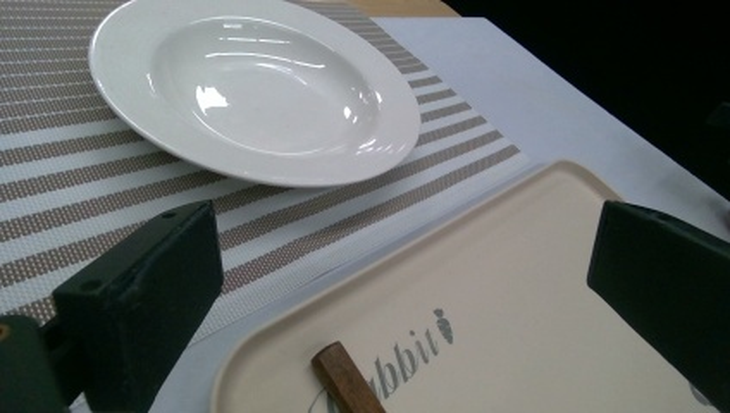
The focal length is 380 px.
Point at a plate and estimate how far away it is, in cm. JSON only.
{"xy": [250, 85], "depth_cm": 28.1}
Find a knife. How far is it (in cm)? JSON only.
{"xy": [345, 379], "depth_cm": 16.3}
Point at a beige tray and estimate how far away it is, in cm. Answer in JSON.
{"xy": [517, 284], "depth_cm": 25.0}
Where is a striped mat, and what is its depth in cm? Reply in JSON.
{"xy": [78, 214], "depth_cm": 18.2}
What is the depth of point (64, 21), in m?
0.27
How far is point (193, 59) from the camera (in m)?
0.27
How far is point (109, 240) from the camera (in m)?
0.18
